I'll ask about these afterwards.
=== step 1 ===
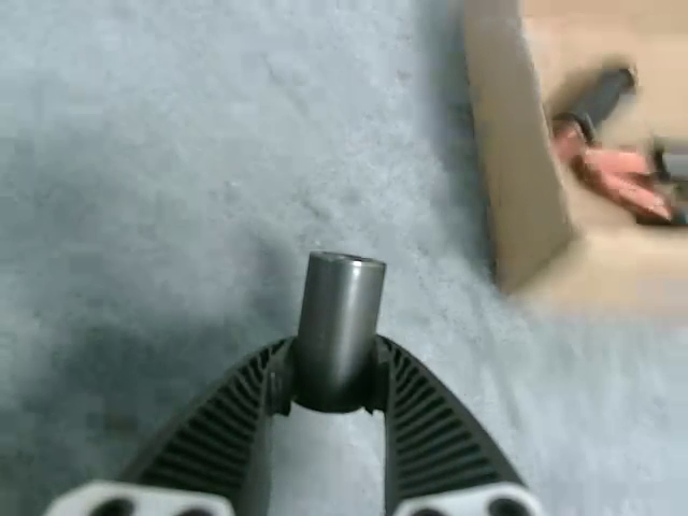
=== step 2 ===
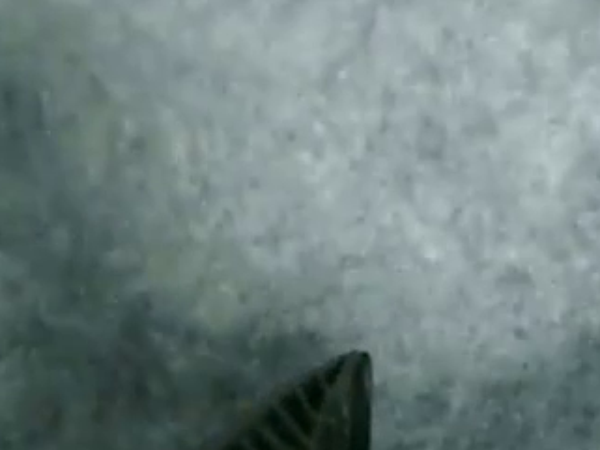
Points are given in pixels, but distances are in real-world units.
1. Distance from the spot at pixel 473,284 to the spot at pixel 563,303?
1.4 cm
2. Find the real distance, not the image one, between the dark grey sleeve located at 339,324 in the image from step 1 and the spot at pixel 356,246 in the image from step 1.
6.1 cm
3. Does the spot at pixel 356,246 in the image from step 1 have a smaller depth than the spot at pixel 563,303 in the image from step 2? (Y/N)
N
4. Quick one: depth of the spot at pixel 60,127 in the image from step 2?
15.0 cm
